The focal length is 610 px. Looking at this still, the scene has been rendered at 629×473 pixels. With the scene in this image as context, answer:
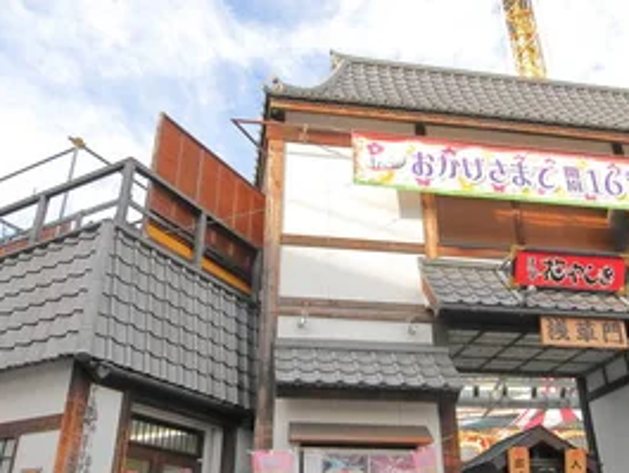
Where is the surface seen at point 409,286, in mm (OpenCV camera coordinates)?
(1507, 795, 9589)

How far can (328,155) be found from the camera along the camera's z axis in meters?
10.6

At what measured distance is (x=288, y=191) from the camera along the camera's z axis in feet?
33.1

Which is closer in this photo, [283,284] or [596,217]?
[283,284]

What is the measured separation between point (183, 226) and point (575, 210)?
700cm

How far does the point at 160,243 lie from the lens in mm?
8476

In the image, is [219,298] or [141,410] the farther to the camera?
[219,298]

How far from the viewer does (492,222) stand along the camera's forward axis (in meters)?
10.7

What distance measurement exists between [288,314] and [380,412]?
1.94 metres

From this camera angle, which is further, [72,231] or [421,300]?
[421,300]

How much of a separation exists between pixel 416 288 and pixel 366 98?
3.70 m

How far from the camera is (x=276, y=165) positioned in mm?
10289

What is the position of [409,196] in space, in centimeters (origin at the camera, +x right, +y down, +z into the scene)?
(164, -69, 1048)

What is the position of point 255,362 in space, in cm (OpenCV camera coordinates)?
(-89, 190, 914)

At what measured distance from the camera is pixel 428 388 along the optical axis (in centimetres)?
809

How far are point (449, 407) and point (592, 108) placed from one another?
7747 millimetres

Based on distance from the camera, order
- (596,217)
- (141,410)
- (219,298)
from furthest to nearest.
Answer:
(596,217) → (219,298) → (141,410)

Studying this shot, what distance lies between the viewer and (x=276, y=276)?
9309mm

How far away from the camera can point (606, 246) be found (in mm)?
11231

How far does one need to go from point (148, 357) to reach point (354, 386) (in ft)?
8.74

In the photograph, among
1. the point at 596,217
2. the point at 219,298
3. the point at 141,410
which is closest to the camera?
the point at 141,410

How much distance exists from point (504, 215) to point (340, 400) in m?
4.69

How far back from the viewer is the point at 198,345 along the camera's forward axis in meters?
8.23
